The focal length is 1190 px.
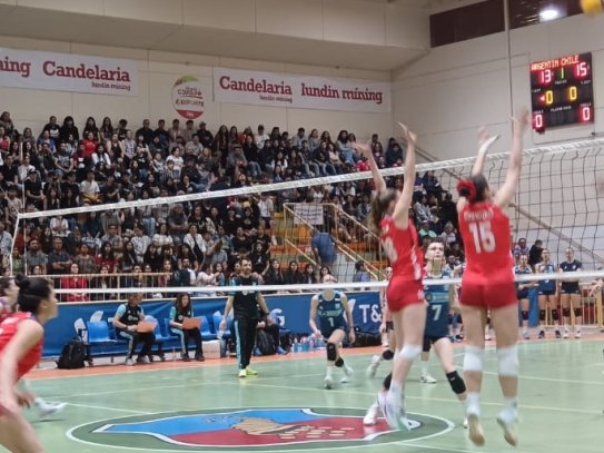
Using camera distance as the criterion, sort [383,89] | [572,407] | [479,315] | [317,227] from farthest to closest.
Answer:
[383,89]
[317,227]
[572,407]
[479,315]

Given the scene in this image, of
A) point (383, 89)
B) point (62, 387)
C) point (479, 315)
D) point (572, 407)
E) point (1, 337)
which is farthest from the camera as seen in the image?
point (383, 89)

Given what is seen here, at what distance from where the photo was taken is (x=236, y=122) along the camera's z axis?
3570 centimetres

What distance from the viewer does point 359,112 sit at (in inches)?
1517

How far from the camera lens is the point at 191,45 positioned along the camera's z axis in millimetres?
34311

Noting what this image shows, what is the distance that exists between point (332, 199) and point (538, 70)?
790cm

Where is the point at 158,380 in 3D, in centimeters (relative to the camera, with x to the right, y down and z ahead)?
(-224, 239, 1848)

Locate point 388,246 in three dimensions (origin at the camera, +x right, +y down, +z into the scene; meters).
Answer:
(0.77, 0.18, 10.58)

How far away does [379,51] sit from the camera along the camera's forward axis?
1475 inches

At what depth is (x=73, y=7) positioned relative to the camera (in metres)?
30.5

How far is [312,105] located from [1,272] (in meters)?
14.5

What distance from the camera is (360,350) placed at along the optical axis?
2474 cm

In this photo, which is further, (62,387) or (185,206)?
(185,206)

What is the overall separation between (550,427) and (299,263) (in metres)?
16.8

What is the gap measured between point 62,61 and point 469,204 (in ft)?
82.5

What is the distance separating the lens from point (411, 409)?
13604 millimetres

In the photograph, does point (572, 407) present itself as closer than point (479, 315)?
No

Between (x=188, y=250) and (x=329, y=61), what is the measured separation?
514 inches

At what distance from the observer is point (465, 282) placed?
9165 mm

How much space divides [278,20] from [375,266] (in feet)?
28.7

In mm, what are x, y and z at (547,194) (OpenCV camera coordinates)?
(6986, -917, 33989)

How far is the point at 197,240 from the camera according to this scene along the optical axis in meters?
27.2

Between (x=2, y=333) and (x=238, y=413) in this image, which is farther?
(x=238, y=413)
